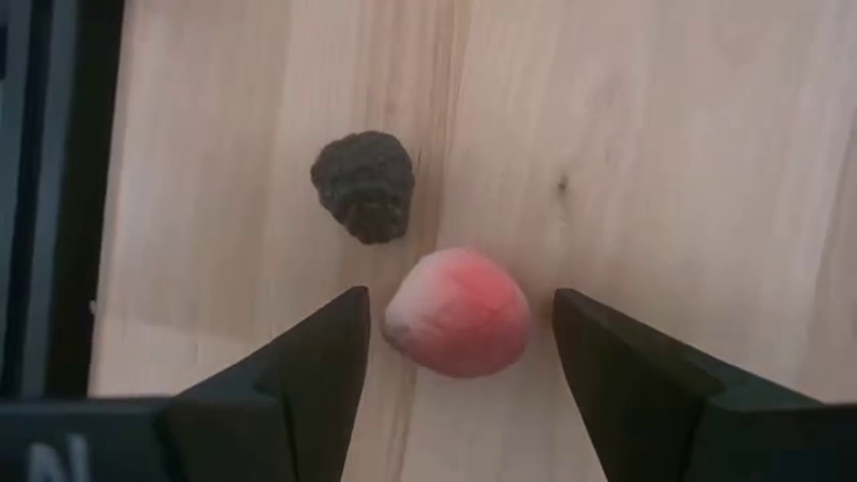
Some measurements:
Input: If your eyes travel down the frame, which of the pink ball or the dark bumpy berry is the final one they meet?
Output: The pink ball.
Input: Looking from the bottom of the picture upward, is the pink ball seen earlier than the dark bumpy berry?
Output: Yes.
